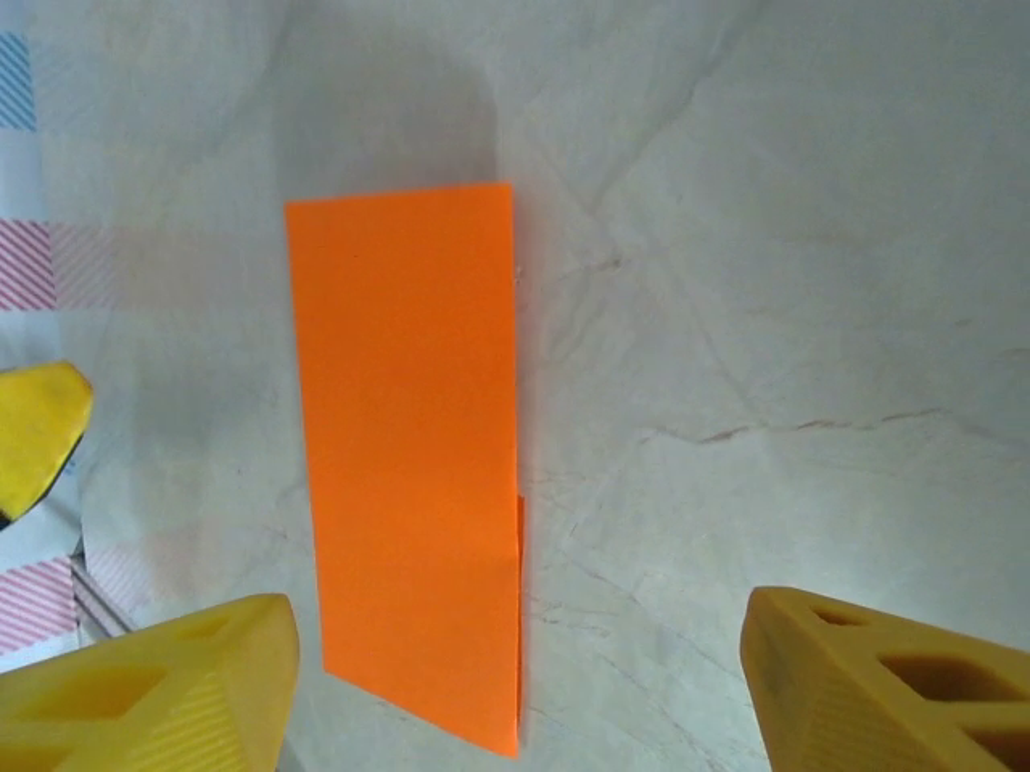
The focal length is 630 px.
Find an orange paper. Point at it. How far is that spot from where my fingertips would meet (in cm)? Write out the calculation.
Where the fingertips would meet: at (517, 626), depth ≈ 9.3 cm
Orange paper: at (403, 274), depth ≈ 20.6 cm
Ahead = object depth − fingertip depth = 20.6 − 9.3 = 11.3 cm
Right of the fingertips ≈ -3.6 cm
Down from the fingertips ≈ -7.2 cm
Straight-line distance = √(ahead² + right² + down²) = √(11.3² + (-3.6)² + (-7.2)²) = 13.9 cm
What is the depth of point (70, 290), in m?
0.554
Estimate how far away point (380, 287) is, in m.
0.211
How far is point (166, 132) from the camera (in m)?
0.373
